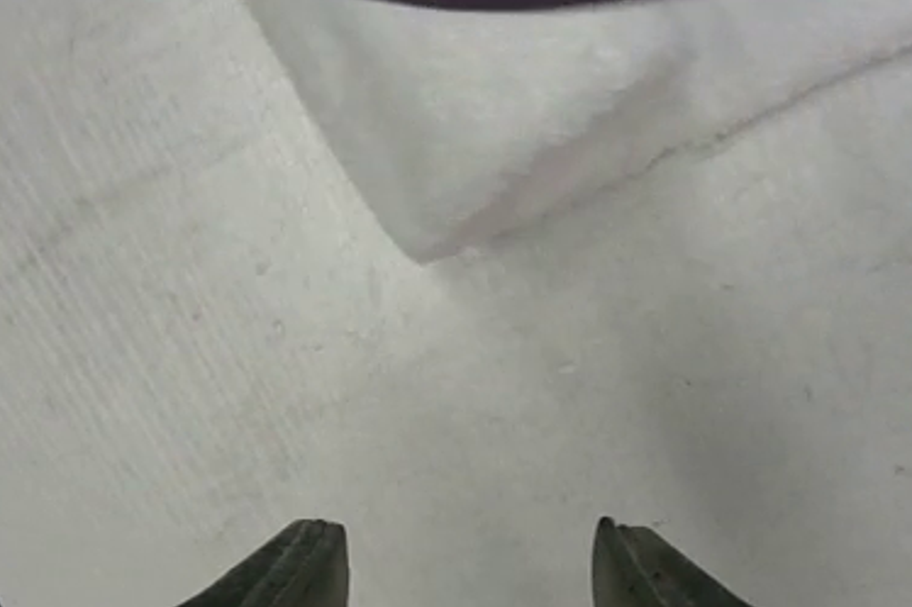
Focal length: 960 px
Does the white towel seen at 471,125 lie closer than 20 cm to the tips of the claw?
Yep
